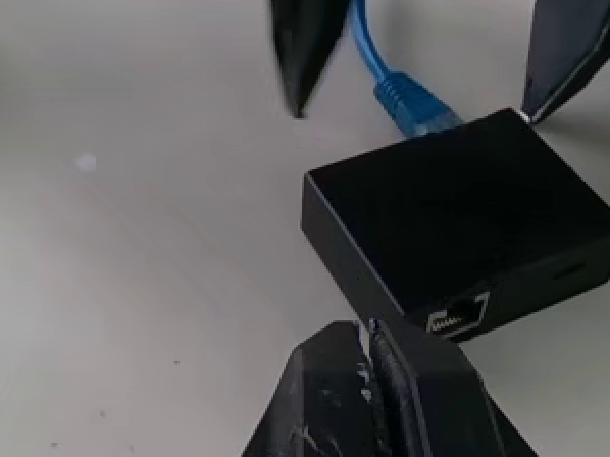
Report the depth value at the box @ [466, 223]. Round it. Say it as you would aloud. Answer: Seventeen centimetres.
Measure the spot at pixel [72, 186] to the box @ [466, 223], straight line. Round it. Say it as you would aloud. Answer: Nine centimetres.
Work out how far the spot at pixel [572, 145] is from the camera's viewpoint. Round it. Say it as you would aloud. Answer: Nineteen centimetres.
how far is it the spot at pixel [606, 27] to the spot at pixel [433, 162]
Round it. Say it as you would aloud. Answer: Five centimetres.
